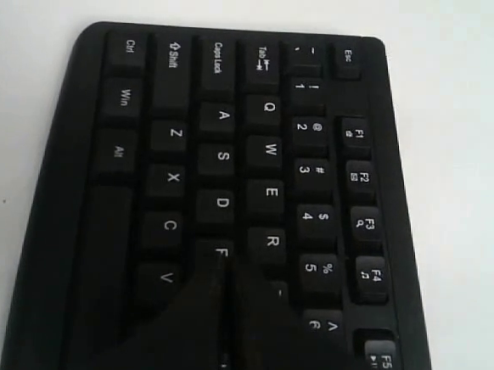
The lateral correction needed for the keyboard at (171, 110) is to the left.
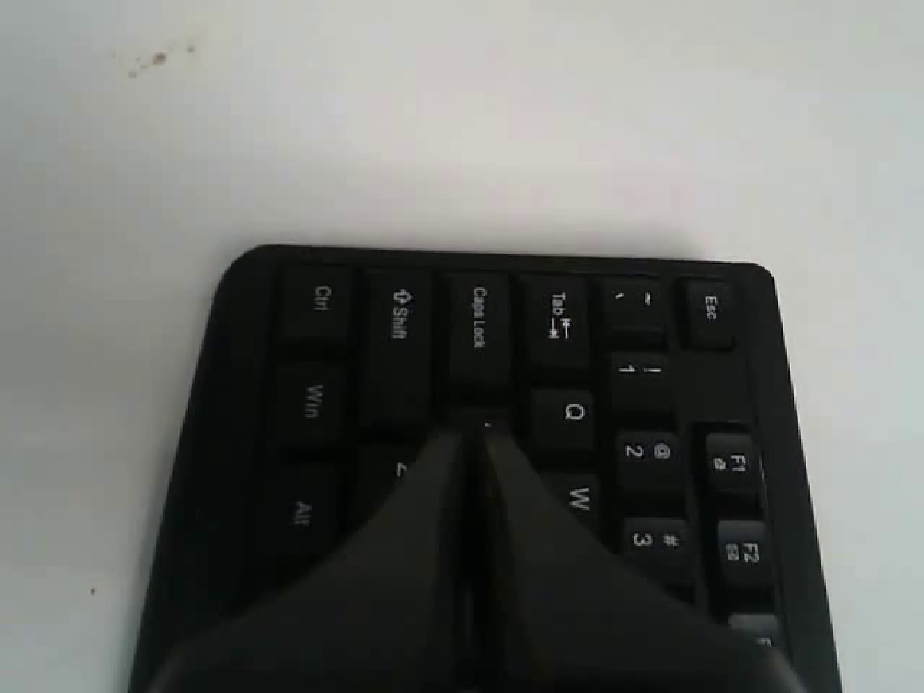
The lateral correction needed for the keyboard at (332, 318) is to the left.
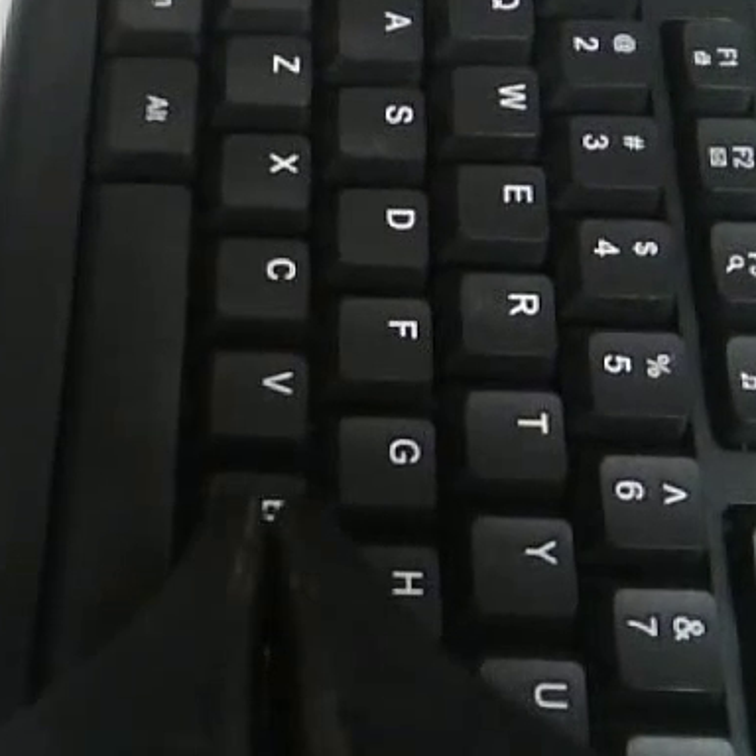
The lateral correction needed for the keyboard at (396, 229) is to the right.
